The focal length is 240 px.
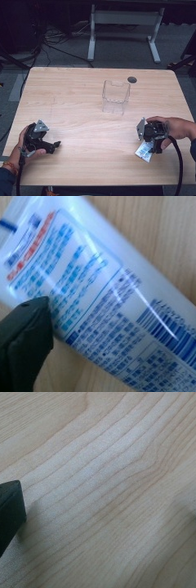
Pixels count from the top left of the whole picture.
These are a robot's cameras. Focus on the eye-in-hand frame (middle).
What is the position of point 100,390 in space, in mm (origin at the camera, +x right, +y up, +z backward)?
(2, -52, -132)

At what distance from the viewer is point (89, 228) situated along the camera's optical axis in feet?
0.317

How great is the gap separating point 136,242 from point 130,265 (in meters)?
0.017

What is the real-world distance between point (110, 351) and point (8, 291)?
0.154 feet

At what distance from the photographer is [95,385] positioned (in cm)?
13.2

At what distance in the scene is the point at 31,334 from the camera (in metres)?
0.074

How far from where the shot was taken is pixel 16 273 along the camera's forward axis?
0.092 m

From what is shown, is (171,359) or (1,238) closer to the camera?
(171,359)

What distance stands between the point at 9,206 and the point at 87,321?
5.8 cm

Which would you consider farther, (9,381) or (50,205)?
(50,205)

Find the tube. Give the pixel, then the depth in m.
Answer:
[119,320], 0.097 m

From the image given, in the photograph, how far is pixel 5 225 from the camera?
0.343 ft

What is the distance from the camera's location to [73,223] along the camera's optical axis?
3.58 inches

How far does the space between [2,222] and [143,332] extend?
74 mm

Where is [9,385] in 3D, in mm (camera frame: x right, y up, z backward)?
(-22, -23, -63)

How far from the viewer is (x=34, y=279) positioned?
0.090 m

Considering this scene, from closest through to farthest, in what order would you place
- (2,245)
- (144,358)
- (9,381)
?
1. (9,381)
2. (144,358)
3. (2,245)

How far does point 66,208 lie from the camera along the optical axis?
0.087m
